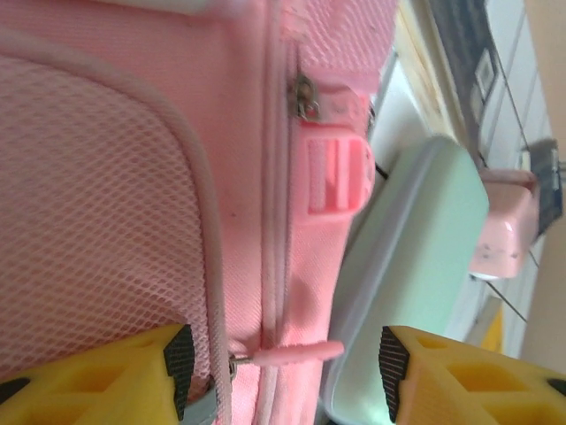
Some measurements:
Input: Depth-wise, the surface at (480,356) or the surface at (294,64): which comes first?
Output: the surface at (480,356)
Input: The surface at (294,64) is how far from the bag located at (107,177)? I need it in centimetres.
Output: about 6.2 centimetres
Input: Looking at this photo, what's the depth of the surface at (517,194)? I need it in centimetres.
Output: about 28.2 centimetres
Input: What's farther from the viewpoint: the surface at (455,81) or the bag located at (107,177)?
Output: the surface at (455,81)
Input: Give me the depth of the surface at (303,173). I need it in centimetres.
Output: about 11.1 centimetres
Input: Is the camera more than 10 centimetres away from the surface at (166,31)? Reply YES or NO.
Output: NO
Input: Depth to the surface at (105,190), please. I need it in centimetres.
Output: about 7.4 centimetres
